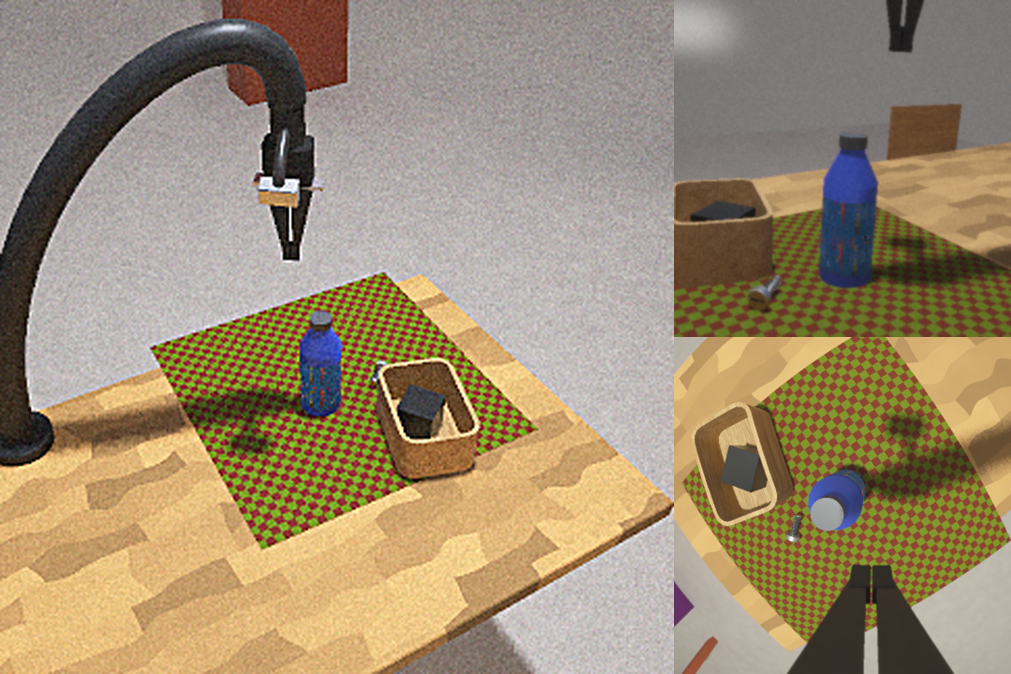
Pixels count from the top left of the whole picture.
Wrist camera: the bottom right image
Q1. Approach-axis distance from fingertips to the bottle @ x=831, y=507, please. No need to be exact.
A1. 9 cm

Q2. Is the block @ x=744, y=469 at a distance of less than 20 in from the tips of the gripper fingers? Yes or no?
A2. Yes

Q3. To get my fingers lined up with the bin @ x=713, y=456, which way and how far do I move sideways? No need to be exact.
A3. 25 cm to the left

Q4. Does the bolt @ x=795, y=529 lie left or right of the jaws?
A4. Left

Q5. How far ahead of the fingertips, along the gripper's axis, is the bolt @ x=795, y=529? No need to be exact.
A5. 23 cm

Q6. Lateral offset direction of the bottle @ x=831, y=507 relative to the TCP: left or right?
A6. Left

